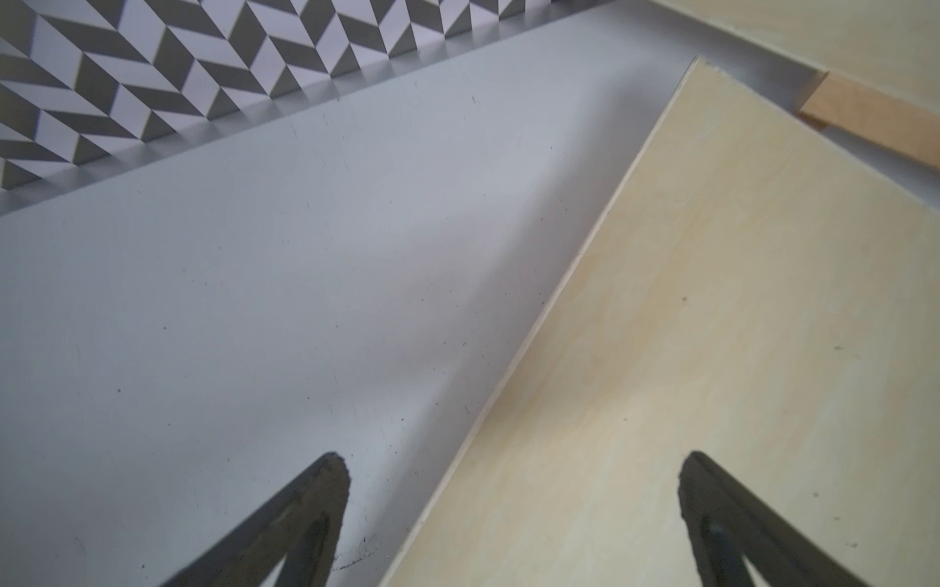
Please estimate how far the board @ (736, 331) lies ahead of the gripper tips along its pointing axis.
3.6 inches
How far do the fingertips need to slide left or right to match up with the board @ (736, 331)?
5.3 inches to the right
